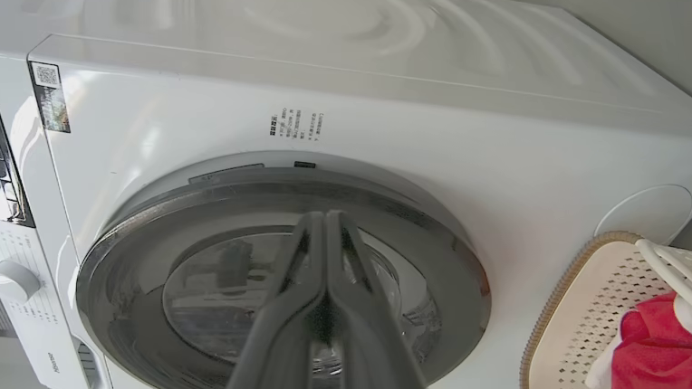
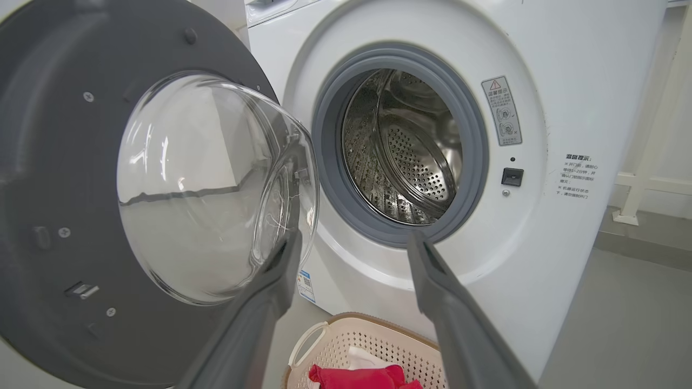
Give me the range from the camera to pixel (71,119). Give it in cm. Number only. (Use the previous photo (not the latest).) 37.0
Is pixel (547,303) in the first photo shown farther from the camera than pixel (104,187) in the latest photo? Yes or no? Yes
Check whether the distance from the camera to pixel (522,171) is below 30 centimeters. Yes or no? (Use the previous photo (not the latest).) No
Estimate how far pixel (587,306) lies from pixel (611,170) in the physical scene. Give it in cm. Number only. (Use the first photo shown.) 18.4
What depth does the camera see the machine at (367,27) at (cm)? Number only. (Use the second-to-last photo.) 50.9
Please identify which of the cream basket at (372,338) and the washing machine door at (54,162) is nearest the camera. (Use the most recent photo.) washing machine door
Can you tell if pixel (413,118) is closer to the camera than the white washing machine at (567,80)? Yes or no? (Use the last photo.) No
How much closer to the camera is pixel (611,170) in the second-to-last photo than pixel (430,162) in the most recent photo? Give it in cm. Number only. 27.8
